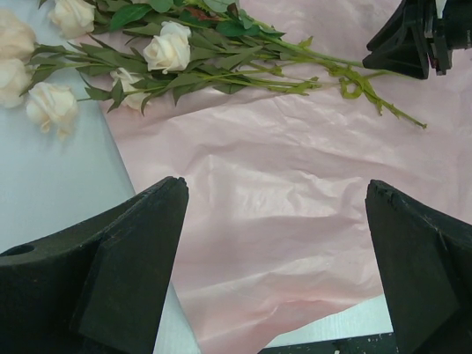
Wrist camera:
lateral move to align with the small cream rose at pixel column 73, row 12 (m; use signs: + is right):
-0.208
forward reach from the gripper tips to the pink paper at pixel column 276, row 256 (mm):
48
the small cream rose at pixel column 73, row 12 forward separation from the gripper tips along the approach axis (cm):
24.6
